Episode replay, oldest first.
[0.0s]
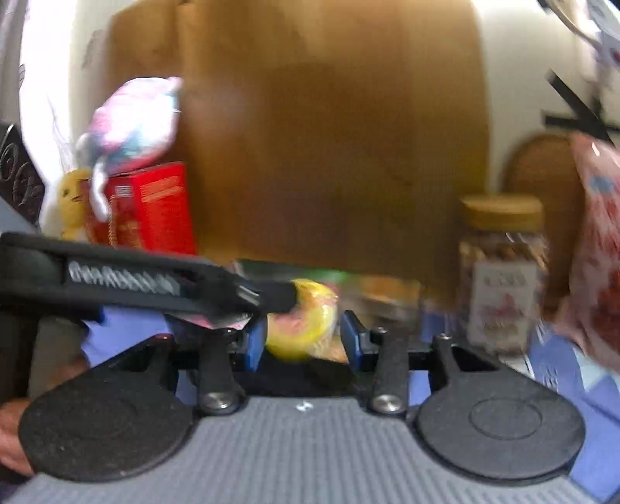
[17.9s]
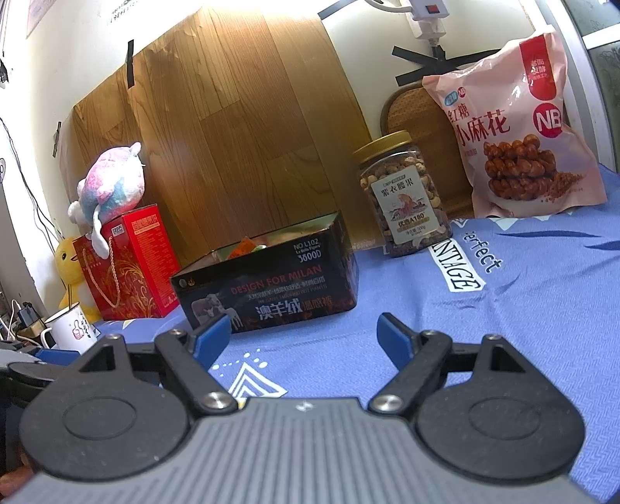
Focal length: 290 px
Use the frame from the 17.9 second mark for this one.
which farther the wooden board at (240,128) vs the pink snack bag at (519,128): the wooden board
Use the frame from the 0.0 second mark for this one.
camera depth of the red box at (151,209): 362 mm
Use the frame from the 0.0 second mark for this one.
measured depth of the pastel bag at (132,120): 308 mm
